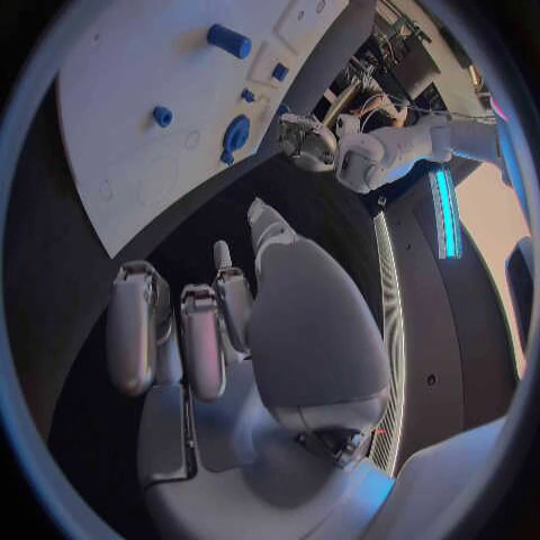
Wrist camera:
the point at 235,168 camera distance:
14.2 inches.
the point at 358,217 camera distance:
72.9 inches.
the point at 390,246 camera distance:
65.5 inches.
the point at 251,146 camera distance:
13.0 inches.
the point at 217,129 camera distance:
7.3 inches.
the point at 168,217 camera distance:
9.3 inches.
